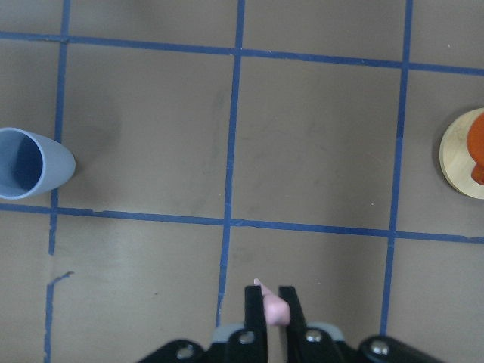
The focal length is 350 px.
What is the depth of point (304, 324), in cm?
12.4
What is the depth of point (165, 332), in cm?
50.9
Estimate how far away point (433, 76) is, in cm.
49.8
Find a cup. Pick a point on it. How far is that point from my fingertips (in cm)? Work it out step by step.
Where the fingertips would meet: at (269, 308), depth ≈ 16.0 cm
Cup: at (35, 164), depth ≈ 48.8 cm
Forward = object depth − fingertip depth = 48.8 − 16.0 = 32.8 cm
Right of the fingertips ≈ -30.1 cm
Down from the fingertips ≈ -8.1 cm
Straight-line distance = √(forward² + right² + down²) = √(32.8² + (-30.1)² + (-8.1)²) = 45.2 cm
